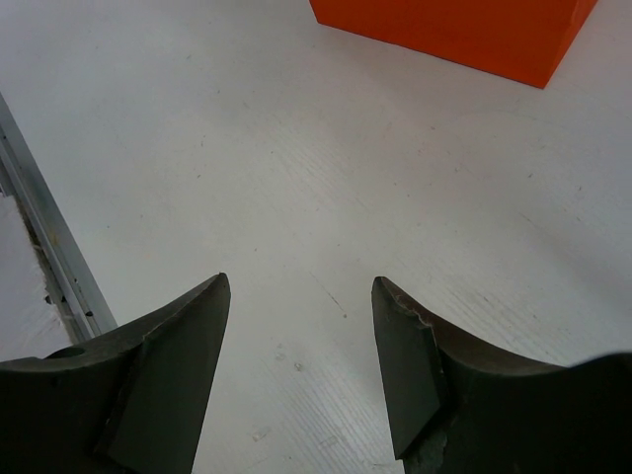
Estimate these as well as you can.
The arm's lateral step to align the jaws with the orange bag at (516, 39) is 137 mm to the right.
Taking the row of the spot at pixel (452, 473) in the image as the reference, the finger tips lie above it.
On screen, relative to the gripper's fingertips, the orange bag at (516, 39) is higher.
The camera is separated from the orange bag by 251 mm.
